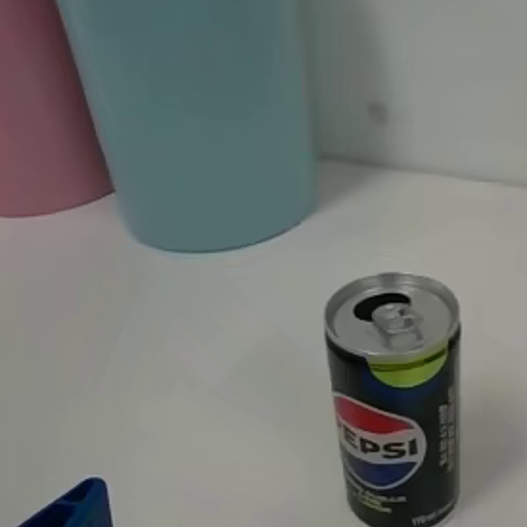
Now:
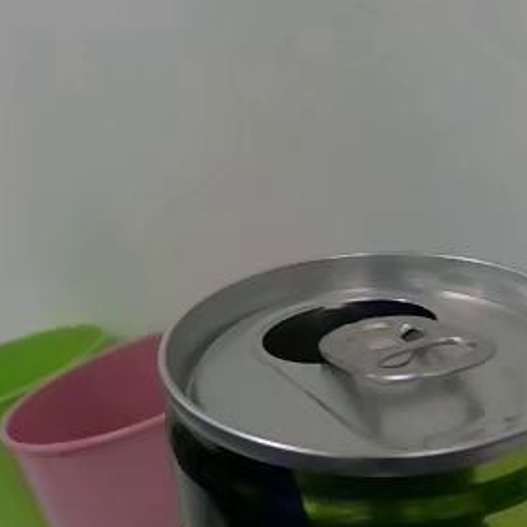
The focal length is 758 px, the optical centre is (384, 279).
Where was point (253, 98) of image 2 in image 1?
out of view
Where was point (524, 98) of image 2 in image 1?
out of view
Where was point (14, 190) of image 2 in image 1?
out of view
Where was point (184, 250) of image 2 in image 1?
out of view
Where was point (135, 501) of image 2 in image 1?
out of view
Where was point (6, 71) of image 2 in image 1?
out of view
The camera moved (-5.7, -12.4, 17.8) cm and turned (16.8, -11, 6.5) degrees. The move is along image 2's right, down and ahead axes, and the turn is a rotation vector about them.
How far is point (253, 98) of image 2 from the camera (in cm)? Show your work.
Same point in image 1: out of view, so can't triangulate
Estimated depth ≈ 45.6 cm
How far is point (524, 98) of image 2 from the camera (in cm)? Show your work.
Same point in image 1: out of view, so can't triangulate
Estimated depth ≈ 37.7 cm
